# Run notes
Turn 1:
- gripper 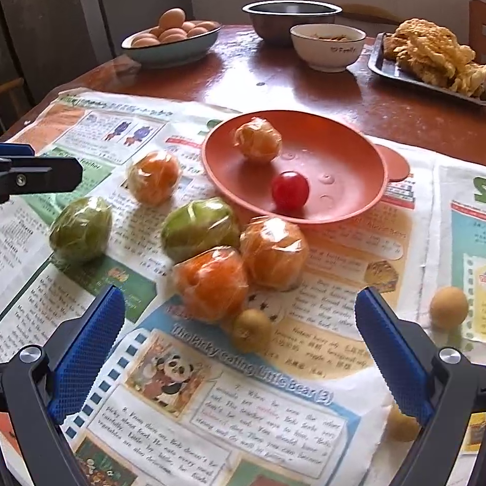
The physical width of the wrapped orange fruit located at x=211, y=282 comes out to 3.8 centimeters.
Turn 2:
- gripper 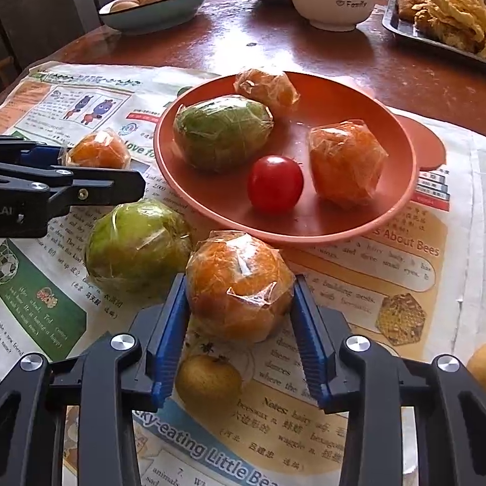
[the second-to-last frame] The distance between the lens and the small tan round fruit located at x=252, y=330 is 15.2 centimeters.
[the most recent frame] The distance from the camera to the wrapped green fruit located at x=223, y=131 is 16.0 centimeters.
